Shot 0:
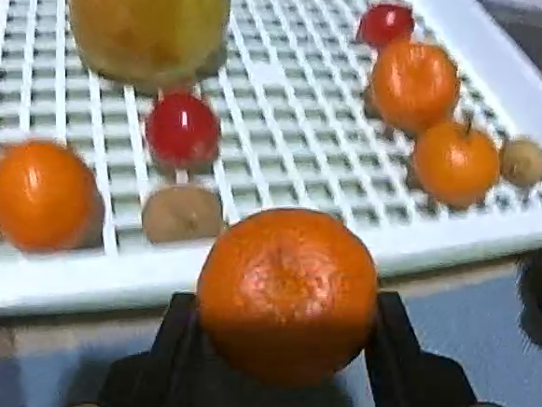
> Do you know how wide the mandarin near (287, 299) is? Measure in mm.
35
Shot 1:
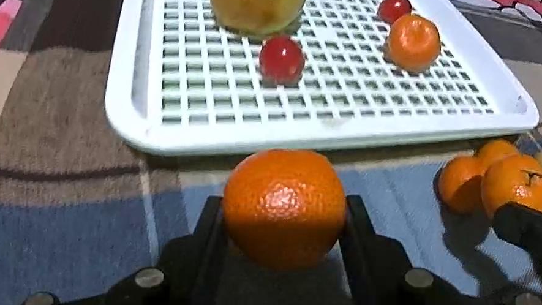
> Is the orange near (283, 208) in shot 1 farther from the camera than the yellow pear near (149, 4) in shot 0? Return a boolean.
False
